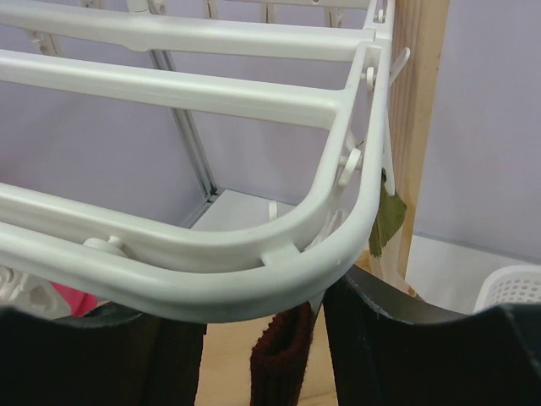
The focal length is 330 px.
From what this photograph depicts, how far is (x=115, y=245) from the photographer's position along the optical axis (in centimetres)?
9.0

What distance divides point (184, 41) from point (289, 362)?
21.2 cm

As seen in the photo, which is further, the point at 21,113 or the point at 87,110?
the point at 87,110

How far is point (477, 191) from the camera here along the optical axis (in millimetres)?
546

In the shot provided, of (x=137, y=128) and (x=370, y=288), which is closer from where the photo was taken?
(x=370, y=288)

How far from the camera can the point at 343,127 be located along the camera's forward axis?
0.417 ft

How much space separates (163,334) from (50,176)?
568mm

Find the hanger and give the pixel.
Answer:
(254, 275)

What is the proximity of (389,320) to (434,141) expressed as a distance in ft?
1.762

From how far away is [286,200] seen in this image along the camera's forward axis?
30.84 inches

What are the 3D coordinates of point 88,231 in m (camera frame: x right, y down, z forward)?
(-0.053, 0.008, 0.096)

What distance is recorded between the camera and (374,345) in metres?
0.071

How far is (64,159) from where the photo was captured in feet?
1.802

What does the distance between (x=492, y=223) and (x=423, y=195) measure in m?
0.122

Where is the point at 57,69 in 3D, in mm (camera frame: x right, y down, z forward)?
(-134, -85, 207)

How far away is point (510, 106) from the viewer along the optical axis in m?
0.445

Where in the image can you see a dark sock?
[283, 359]

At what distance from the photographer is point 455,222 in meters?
0.603

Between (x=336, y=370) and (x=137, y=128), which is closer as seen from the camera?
(x=336, y=370)
